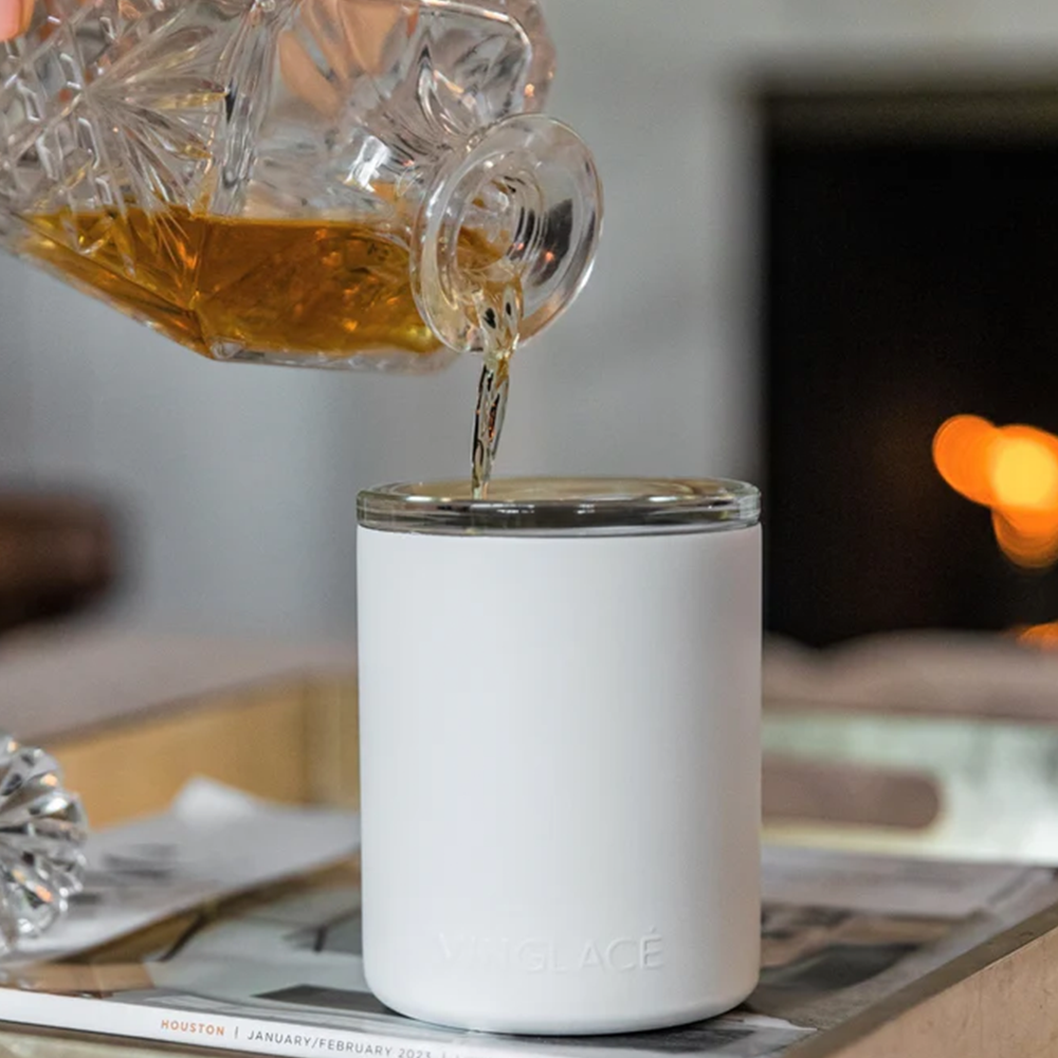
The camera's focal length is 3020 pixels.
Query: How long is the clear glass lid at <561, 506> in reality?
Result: 8.2 cm
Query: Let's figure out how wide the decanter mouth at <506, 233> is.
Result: 5.3 cm
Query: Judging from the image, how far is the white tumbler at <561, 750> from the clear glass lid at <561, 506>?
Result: 5.0 cm
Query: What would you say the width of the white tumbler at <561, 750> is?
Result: 8.1 cm
